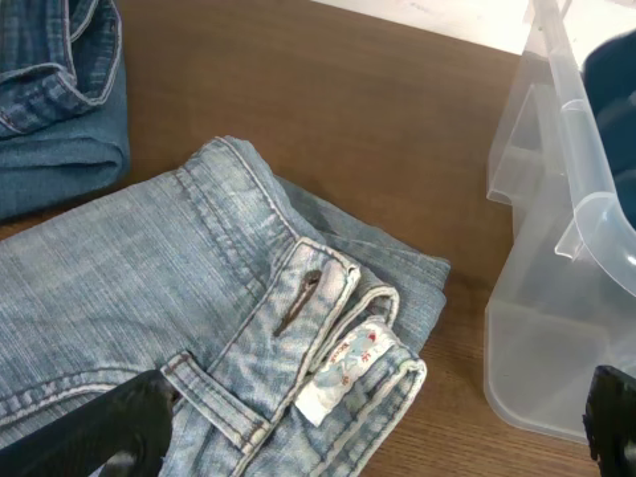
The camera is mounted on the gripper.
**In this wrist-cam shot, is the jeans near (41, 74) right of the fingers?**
No

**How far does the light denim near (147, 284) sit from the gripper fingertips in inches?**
5.6 inches

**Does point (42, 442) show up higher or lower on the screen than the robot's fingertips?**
Lower

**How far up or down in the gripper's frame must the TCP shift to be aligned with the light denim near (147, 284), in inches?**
Down by 1.2 inches

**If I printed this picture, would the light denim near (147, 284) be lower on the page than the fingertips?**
No

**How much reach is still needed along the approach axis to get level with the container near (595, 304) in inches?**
2.1 inches

